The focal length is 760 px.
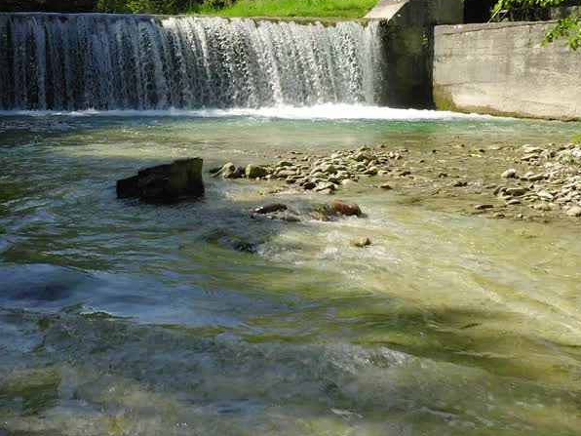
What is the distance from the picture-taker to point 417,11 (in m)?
20.0

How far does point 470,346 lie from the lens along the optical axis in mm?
4000

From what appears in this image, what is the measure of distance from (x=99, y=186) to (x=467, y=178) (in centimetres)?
428

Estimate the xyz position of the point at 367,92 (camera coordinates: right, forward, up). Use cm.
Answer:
(196, 2024, 328)

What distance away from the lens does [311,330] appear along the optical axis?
4.11 meters

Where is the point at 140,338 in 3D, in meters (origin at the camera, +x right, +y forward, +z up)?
(-0.77, 3.86, -0.62)

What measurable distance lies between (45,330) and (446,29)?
55.5 feet

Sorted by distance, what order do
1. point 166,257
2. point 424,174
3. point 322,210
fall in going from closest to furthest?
point 166,257 → point 322,210 → point 424,174

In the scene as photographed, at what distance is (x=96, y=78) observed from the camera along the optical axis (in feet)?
62.8

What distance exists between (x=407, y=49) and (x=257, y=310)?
54.5ft

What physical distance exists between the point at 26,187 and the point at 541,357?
6.03 metres

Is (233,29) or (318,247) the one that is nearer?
(318,247)

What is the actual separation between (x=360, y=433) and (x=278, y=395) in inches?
17.2

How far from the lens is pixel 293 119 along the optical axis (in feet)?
56.2

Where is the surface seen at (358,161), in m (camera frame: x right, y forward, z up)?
(0.87, 10.33, 0.75)

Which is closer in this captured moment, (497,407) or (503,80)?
(497,407)

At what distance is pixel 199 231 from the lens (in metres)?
6.33

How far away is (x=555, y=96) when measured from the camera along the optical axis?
16484mm

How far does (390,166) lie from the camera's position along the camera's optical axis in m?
10.1

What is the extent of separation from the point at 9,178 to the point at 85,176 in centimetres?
92

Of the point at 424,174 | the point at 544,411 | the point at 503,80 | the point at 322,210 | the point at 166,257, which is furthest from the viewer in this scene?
the point at 503,80

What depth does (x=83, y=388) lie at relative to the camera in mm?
3217

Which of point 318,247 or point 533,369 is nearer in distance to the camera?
point 533,369
